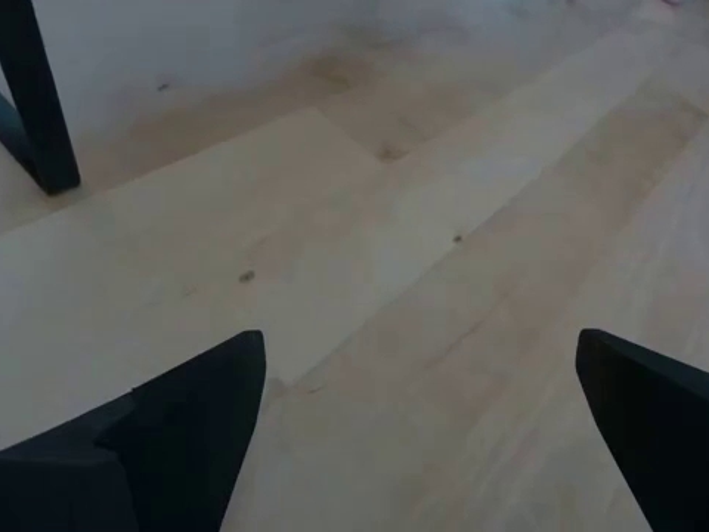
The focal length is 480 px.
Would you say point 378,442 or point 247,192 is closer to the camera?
point 378,442

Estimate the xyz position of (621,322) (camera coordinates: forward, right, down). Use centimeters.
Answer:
(18.7, 10.8, 2.3)

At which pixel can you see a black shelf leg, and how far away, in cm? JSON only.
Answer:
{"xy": [36, 102], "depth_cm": 13.8}

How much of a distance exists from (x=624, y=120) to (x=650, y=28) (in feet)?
0.595

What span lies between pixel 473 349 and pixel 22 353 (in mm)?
133

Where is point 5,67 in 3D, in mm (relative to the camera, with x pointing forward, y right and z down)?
(127, -90, -51)

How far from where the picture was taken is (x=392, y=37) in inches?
10.84

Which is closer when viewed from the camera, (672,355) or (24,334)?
(24,334)

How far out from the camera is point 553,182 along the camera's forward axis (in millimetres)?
232

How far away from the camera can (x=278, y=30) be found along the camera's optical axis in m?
0.250

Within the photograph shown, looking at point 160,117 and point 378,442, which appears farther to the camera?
point 160,117

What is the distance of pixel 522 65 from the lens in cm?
29.5

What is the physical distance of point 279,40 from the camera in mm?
245

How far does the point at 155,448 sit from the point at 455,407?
0.104 metres

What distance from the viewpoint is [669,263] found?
21.7 cm

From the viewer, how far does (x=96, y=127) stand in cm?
18.1

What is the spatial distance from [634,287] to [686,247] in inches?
2.09

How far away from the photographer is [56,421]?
12.2cm
